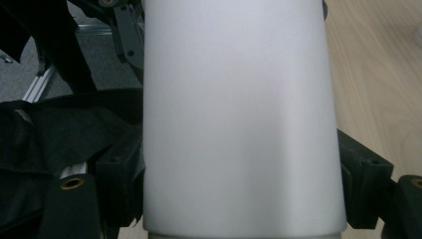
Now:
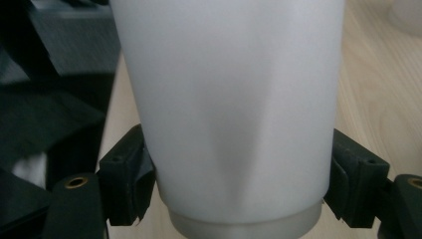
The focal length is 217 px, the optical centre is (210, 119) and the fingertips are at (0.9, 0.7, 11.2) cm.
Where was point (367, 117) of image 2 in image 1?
[388, 140]
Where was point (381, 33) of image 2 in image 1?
[406, 55]
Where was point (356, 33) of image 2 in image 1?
[379, 55]
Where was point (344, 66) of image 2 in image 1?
[365, 89]
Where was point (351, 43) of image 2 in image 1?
[373, 66]
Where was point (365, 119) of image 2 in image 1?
[386, 142]
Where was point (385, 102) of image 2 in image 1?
[409, 125]
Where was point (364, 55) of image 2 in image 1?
[387, 78]
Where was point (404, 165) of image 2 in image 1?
out of view
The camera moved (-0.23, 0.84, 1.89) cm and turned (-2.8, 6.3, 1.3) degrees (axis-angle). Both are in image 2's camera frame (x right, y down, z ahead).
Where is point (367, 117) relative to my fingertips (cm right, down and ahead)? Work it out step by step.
Match in image 1: (388, 140)
Lens distortion: small
Without the rotation = (388, 140) rotated by (2.8, -6.3, -1.3) degrees = (351, 125)
Disparity in x = 351 - 367 = -16 px
Pixels from centre = 351 - 210 = 141 px
Depth = (focal length · move right - pixels from centre · move ahead) / disparity = (217 · (-0.23) - 141 · 1.89) / (-16) = (-49.91 - 266.49) / (-16) = -316.4 / (-16) = 19.8 cm
Right of the camera ≈ 14.5 cm
Down from the camera ≈ -0.2 cm
From the fingertips = (right, down, depth) - fingertips = (14.5, -0.2, 19.8) - (0.9, 0.7, 11.2) = (13.6, -0.9, 8.6) cm
Between the fingers? no
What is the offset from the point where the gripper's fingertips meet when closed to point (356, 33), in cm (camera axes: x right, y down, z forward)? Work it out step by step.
Match in image 1: (379, 55)
Lens distortion: small
Without the rotation = (379, 55) rotated by (2.8, -6.3, -1.3) degrees = (344, 45)
Disparity in x = 344 - 356 = -12 px
Pixels from centre = 344 - 210 = 134 px
Depth = (focal length · move right - pixels from centre · move ahead) / disparity = (217 · (-0.23) - 134 · 1.89) / (-12) = (-49.91 - 253.26) / (-12) = -303.17 / (-12) = 25.3 cm
Right of the camera ≈ 17.3 cm
Down from the camera ≈ -10.1 cm
From the fingertips = (right, down, depth) - fingertips = (17.3, -10.1, 25.3) - (0.9, 0.7, 11.2) = (16.4, -10.8, 14.1) cm
Between the fingers? no
